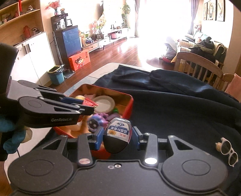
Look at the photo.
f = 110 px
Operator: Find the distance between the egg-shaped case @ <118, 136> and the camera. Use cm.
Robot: 13 centimetres.
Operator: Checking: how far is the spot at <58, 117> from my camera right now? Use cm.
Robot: 12 centimetres.
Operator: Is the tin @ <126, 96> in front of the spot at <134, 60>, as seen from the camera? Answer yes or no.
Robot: Yes.
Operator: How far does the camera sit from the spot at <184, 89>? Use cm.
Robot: 37 centimetres.
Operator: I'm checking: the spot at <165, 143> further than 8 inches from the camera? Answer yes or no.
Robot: No.
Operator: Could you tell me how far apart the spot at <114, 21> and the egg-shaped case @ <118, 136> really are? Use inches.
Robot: 157 inches.
